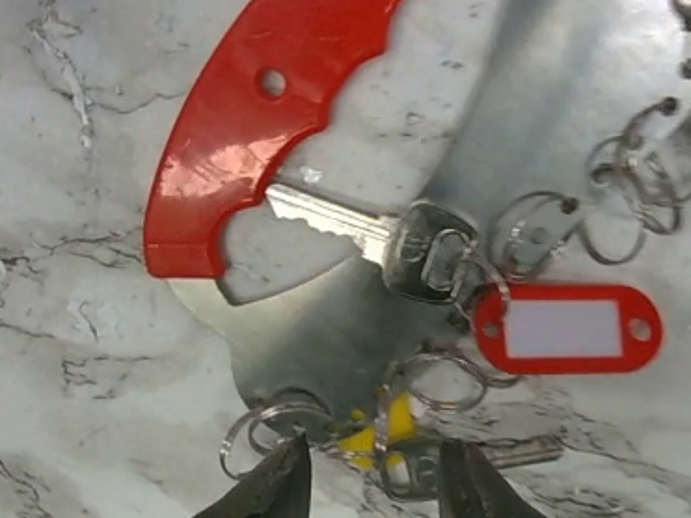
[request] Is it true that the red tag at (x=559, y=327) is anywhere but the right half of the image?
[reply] No
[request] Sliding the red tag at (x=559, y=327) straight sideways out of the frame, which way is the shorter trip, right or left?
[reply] Right
